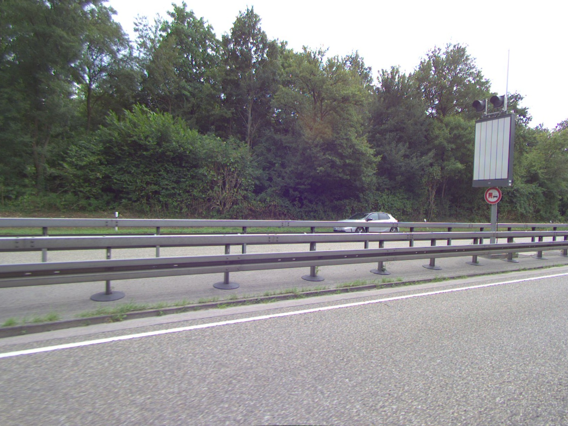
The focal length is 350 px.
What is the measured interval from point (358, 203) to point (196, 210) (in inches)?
546

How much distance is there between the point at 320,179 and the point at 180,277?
22538mm

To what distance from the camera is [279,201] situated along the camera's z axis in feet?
87.6

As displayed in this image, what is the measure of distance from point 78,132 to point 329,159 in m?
17.7

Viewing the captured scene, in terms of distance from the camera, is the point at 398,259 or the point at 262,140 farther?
the point at 262,140

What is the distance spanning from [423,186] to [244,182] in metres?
18.7

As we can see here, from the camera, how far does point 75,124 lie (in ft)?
77.6

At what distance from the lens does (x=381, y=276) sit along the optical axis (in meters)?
7.67

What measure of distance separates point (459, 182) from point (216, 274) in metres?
34.8

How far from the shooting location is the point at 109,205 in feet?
72.4

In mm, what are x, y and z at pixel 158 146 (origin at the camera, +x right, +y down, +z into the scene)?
(-7657, -3890, 21713)

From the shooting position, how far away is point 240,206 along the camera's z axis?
2482cm

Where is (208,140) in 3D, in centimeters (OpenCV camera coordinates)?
(-505, -465, 2360)

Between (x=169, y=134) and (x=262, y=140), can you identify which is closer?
(x=169, y=134)

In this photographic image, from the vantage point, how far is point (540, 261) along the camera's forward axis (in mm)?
11278

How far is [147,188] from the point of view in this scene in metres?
21.9

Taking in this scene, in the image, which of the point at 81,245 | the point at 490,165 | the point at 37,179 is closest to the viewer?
the point at 81,245

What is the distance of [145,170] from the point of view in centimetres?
2244

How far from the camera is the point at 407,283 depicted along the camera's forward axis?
7711 millimetres

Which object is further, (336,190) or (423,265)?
(336,190)

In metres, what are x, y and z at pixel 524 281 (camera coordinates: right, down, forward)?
(5.63, 1.54, 7.97)

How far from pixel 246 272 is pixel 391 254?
3.50 meters

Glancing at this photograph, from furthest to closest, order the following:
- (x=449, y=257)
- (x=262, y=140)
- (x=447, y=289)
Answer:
(x=262, y=140) > (x=449, y=257) > (x=447, y=289)
